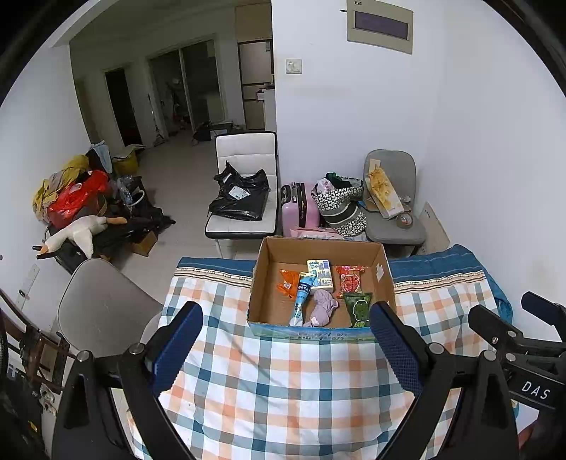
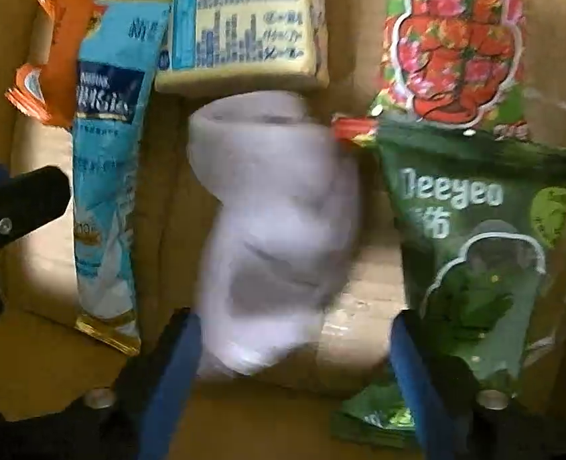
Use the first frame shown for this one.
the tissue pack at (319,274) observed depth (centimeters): 57
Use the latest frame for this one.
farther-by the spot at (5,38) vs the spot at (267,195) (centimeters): 4
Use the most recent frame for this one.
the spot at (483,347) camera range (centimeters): 11
